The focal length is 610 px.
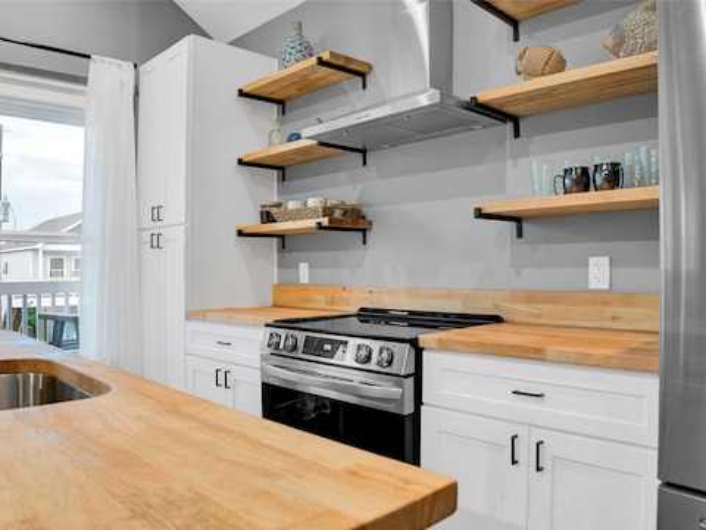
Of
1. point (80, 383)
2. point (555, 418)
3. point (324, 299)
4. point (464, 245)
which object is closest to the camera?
point (80, 383)

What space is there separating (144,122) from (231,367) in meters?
1.73

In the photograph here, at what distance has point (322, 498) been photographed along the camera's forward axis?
63cm

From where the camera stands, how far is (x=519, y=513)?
1.89m

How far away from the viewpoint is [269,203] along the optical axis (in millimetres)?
3505

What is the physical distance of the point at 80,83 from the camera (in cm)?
370

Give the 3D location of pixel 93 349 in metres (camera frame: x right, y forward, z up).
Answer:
(-1.54, 3.54, -0.50)

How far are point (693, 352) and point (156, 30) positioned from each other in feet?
12.1

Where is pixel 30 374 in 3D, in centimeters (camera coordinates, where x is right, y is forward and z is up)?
(-81, 149, -28)

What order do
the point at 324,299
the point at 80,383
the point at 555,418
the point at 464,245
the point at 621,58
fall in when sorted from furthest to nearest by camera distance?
1. the point at 324,299
2. the point at 464,245
3. the point at 621,58
4. the point at 555,418
5. the point at 80,383

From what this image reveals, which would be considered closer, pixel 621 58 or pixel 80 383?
pixel 80 383

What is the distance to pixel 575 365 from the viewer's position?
5.80ft

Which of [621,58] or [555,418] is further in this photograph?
[621,58]

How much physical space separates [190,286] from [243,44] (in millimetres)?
1759

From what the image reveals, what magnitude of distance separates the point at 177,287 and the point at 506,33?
6.89 ft

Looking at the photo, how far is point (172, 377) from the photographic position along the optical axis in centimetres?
341

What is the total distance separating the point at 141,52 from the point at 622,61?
2.98 metres

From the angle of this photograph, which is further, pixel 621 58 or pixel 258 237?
pixel 258 237

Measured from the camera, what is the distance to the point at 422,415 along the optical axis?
2099 mm

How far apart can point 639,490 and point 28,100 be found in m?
3.63

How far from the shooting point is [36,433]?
846mm

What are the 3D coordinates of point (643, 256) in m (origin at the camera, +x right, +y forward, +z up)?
(1.03, 2.28, 0.03)

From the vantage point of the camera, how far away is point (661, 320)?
58.7 inches
